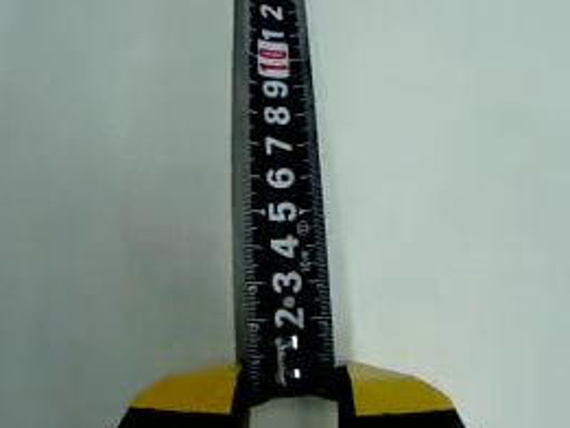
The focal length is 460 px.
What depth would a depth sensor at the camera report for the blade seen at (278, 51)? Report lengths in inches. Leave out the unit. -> 5.6
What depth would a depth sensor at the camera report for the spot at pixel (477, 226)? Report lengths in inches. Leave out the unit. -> 5.7
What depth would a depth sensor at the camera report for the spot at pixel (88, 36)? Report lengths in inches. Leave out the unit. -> 6.2
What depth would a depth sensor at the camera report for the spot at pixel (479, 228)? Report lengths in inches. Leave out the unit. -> 5.7
